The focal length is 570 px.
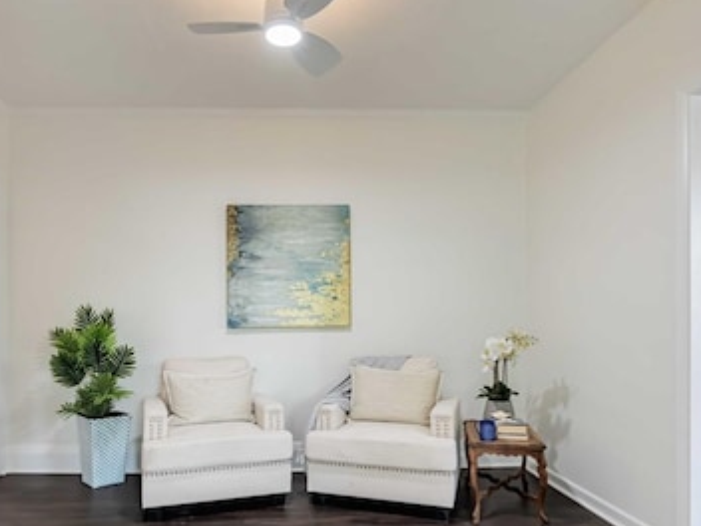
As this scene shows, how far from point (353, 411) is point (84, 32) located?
8.93 feet

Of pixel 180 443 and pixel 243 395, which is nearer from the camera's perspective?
pixel 180 443

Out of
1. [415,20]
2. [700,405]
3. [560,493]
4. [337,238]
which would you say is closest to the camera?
[700,405]

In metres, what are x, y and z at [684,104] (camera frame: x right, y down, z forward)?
(1.48, -0.69, 2.76)

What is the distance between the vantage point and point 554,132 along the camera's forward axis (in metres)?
4.10

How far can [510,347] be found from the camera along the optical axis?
350cm

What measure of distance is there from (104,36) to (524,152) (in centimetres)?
306

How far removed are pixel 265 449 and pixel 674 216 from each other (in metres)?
2.40

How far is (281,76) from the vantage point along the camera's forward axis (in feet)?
12.3

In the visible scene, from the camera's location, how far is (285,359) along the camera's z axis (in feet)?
13.9

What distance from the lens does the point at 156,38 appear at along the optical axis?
3.19 metres

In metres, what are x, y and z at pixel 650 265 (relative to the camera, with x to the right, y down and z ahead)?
(1.46, 0.03, 2.93)

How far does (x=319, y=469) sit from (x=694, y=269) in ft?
7.14

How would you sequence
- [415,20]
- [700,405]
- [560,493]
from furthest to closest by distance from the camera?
[560,493] → [415,20] → [700,405]

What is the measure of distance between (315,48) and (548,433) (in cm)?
294

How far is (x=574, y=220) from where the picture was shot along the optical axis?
12.3 feet

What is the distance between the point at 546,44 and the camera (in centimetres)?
346

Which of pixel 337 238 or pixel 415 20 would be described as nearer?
pixel 415 20

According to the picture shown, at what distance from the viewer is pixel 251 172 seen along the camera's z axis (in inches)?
170

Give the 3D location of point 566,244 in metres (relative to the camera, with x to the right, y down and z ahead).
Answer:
(1.39, -0.10, 3.86)

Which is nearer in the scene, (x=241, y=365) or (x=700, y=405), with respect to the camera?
(x=700, y=405)

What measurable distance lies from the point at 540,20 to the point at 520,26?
10 centimetres

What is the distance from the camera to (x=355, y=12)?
117 inches
